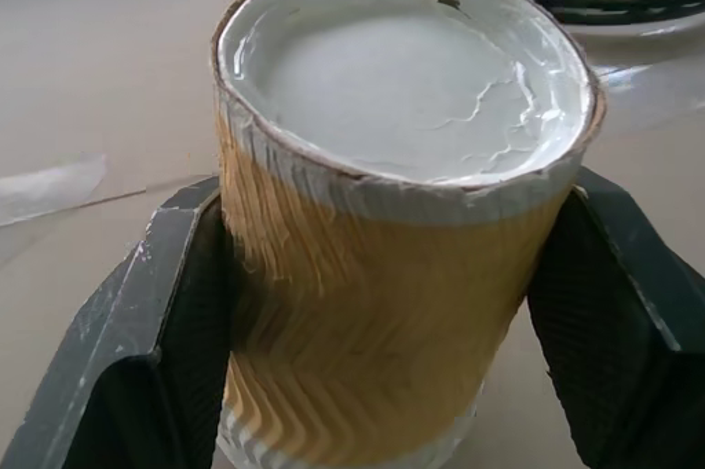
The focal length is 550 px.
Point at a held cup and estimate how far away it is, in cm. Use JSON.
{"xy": [398, 220], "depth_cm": 6.1}
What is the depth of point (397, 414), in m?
0.081
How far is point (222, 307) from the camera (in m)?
0.078
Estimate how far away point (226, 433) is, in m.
0.096
